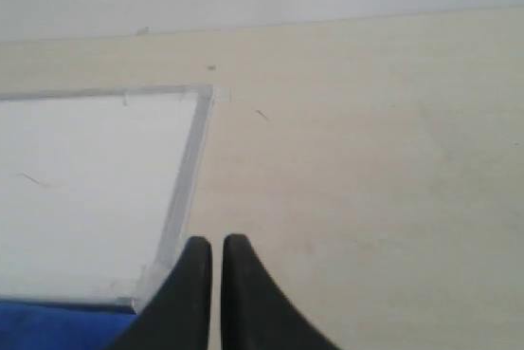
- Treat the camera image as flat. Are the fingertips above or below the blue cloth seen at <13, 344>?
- Above
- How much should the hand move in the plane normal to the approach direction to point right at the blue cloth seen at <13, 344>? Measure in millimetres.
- Left by 117 millimetres; down by 132 millimetres
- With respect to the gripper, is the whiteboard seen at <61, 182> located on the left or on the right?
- Left
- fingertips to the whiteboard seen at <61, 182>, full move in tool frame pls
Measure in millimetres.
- Left by 145 millimetres; down by 116 millimetres; forward by 300 millimetres
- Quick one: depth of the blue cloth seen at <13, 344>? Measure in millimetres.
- 272 millimetres
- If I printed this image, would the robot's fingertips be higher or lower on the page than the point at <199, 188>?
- Lower
